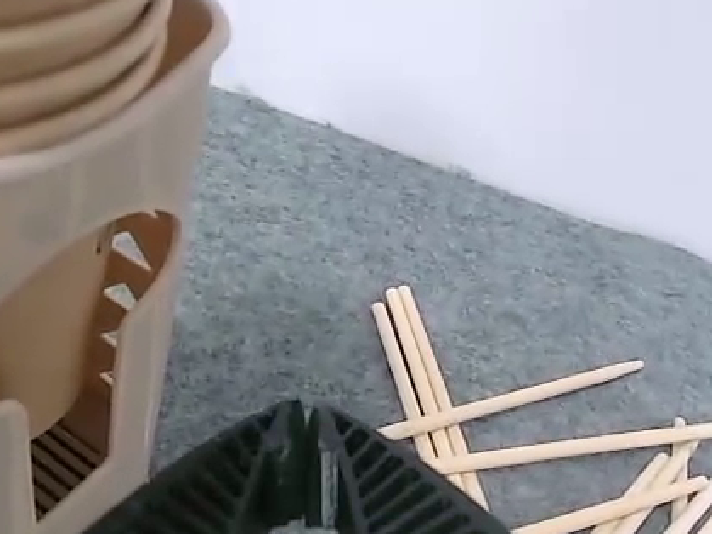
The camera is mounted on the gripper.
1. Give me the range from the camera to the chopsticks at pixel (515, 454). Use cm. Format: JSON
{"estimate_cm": 29.4}
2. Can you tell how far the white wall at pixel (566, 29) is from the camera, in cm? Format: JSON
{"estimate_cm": 37.3}
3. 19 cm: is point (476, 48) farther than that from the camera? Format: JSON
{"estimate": true}
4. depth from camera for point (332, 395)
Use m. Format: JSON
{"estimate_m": 0.298}
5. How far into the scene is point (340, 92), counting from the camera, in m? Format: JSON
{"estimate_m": 0.412}
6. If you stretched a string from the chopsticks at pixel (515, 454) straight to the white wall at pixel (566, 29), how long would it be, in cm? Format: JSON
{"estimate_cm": 20.6}
